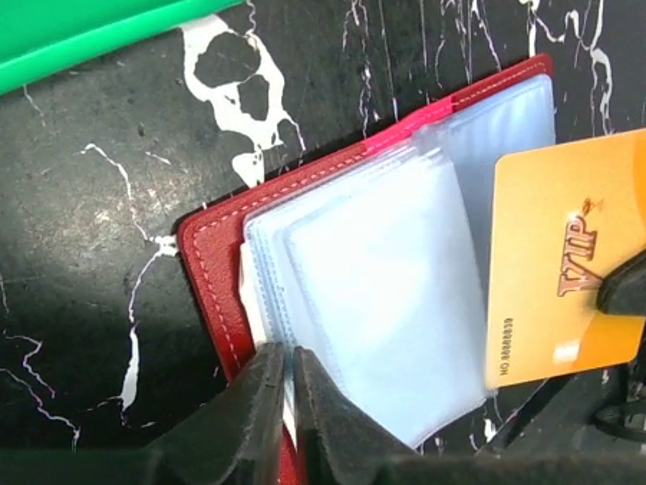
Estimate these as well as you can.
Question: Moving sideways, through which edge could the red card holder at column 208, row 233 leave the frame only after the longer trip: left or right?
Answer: Right.

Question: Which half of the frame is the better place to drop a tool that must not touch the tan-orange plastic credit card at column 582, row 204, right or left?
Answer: Left.

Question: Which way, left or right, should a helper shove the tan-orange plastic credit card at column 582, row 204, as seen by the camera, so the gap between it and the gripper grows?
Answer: Right.

